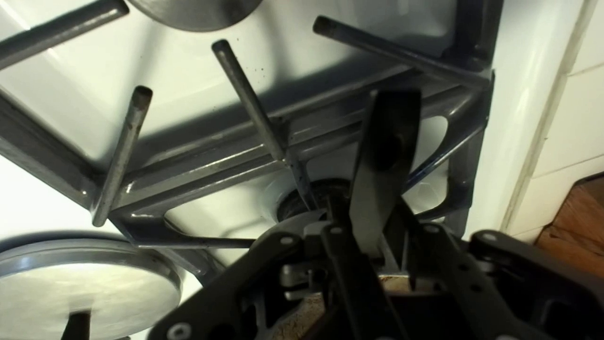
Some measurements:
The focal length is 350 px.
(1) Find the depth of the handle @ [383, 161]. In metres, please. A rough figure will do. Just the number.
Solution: 0.13
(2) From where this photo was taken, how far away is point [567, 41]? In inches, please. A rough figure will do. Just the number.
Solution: 8
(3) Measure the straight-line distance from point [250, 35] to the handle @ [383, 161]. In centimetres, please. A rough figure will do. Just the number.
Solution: 11
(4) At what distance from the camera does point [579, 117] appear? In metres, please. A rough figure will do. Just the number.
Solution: 0.25
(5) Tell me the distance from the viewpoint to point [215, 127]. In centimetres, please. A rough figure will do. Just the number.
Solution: 23
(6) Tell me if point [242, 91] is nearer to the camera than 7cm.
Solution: No.
